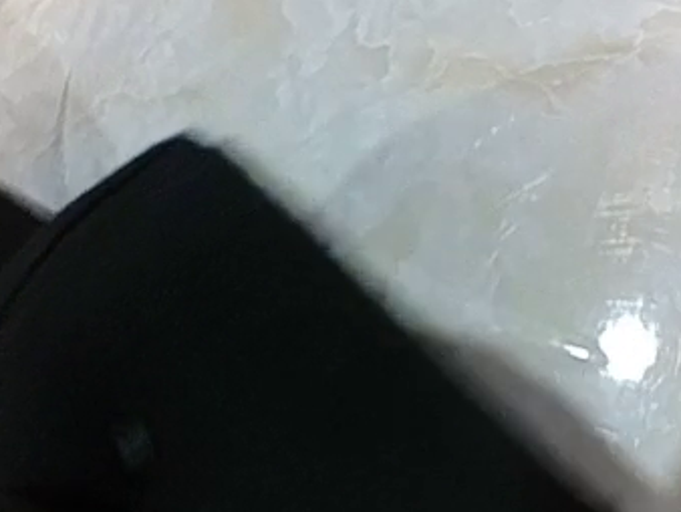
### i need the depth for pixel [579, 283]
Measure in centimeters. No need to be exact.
14

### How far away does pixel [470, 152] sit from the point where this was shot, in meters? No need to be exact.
0.16

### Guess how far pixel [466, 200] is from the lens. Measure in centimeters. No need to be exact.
16

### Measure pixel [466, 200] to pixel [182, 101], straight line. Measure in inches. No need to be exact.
4

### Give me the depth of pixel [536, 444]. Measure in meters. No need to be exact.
0.14

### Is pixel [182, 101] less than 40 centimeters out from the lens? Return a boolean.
true

